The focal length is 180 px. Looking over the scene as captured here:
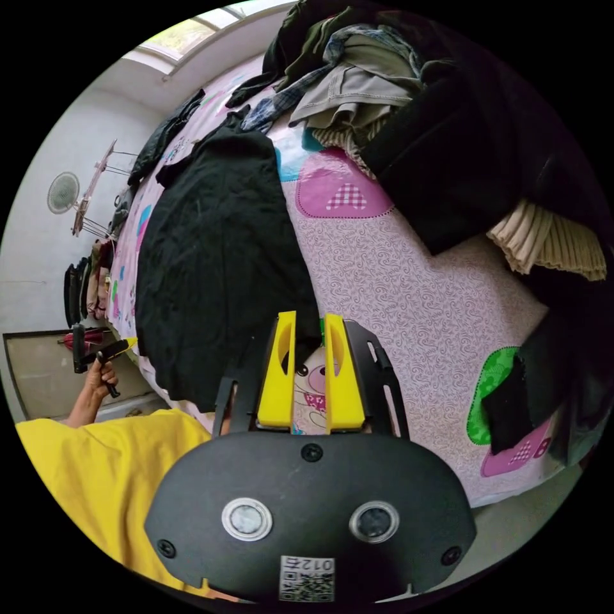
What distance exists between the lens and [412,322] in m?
0.207

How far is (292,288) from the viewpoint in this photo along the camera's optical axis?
0.841 feet

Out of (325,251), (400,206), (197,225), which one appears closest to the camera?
(400,206)

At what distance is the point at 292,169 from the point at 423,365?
38.4 cm

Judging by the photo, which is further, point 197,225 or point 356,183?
point 197,225

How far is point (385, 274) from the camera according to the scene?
0.219 meters

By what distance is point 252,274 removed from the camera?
0.283m

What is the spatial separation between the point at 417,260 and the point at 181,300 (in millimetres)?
462

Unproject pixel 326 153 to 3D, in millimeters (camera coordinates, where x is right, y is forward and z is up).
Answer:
(32, 246, 287)

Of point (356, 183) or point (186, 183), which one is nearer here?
point (356, 183)

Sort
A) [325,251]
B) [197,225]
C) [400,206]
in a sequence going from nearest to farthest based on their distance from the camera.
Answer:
1. [400,206]
2. [325,251]
3. [197,225]

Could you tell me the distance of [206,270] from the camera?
329 millimetres

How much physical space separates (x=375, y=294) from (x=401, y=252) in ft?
0.217

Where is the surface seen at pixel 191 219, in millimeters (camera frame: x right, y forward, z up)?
(-295, 359, 236)

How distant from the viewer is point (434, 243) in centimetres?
17.8

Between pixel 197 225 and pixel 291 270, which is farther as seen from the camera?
pixel 197 225

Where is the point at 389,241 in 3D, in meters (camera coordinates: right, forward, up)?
(0.108, 0.216, 0.096)

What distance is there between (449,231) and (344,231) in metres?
0.141

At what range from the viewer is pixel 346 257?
0.238 m

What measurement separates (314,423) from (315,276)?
8.79 inches

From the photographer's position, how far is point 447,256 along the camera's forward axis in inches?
7.40

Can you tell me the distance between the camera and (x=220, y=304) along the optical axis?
0.313 meters

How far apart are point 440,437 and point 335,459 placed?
0.875 feet
